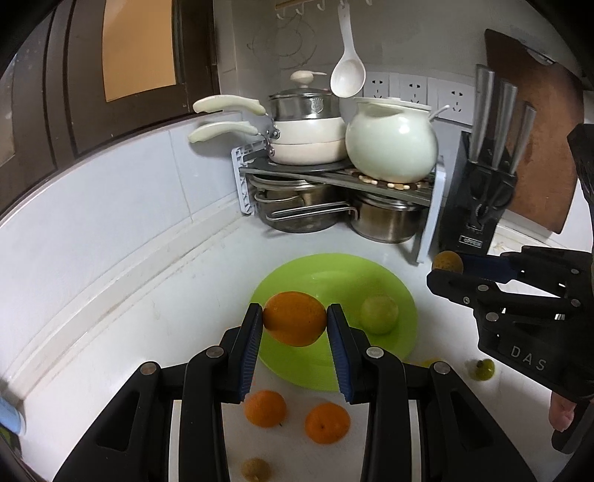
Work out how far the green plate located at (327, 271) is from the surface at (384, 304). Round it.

12 centimeters

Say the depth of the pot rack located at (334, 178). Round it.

35 centimeters

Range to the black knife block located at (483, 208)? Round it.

24 centimeters

